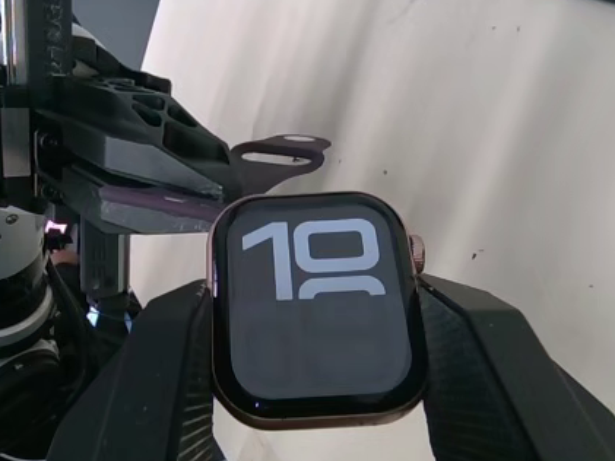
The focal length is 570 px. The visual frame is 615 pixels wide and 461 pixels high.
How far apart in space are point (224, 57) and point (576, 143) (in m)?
0.335

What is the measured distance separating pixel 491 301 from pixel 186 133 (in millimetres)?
75

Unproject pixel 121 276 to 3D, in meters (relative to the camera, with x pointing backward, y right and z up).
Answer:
(-0.177, -0.059, -0.015)

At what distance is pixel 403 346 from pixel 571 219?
0.101 metres

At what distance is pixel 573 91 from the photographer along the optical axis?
0.177 metres

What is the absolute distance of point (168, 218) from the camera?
0.123 metres

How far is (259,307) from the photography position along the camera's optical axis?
9.2 cm

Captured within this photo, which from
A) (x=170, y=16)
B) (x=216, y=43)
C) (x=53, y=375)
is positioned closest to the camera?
(x=53, y=375)

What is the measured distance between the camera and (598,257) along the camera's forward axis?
0.159m

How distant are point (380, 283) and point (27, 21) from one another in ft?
0.363

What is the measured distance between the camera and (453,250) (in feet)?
0.666

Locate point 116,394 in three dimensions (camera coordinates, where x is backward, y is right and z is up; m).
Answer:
(-0.066, -0.023, -0.020)

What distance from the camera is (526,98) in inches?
7.55

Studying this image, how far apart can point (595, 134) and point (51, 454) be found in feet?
0.529

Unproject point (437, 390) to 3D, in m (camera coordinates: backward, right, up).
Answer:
(-0.088, 0.019, -0.024)

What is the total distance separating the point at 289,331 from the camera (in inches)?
3.56

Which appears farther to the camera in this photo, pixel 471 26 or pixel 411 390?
pixel 471 26

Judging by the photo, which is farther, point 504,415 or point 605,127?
point 605,127

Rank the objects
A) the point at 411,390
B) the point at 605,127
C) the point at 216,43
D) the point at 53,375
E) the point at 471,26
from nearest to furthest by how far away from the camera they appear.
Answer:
the point at 411,390 → the point at 605,127 → the point at 471,26 → the point at 53,375 → the point at 216,43

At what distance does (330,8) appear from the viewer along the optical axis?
32.2 centimetres

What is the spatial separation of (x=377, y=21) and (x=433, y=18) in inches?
1.65

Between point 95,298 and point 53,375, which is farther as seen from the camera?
point 53,375

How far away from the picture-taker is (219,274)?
95 millimetres
